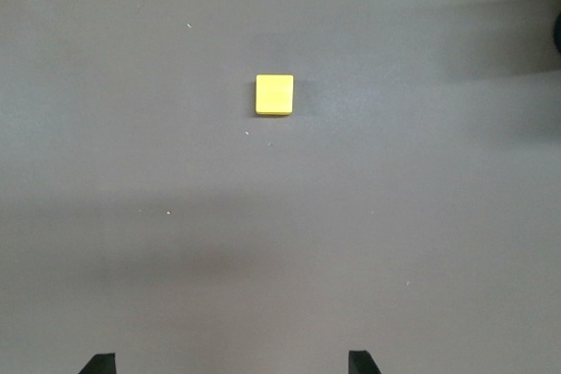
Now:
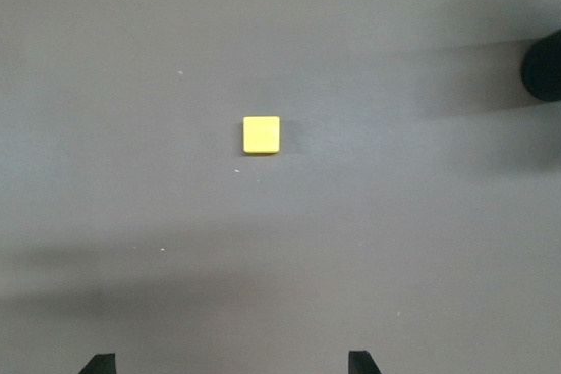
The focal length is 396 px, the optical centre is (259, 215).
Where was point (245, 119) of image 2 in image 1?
[258, 77]
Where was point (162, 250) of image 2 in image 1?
[168, 214]
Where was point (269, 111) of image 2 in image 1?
[283, 69]
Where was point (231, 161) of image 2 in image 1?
[242, 122]
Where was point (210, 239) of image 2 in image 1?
[217, 204]
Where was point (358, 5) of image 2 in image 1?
out of view
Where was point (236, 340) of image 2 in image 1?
[243, 307]
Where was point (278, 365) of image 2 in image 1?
[284, 332]
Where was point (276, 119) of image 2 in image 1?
[290, 78]
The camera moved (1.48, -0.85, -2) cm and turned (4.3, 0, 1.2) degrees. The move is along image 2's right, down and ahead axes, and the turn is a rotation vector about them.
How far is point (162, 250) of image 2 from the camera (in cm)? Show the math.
Same point in image 1: (168, 214)
Lens distortion: small
Without the rotation = (168, 214) rotated by (-4.3, 0, -1.2) degrees = (168, 246)
Shift in x = 168 - 162 = 6 px, too small to triangulate
Depth: about 63.3 cm
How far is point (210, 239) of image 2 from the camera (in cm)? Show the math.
Same point in image 1: (217, 204)
Lens distortion: small
Without the rotation = (217, 204) rotated by (-4.3, 0, -1.2) degrees = (217, 235)
Shift in x = 217 - 210 = 7 px, too small to triangulate
Depth: about 62.9 cm
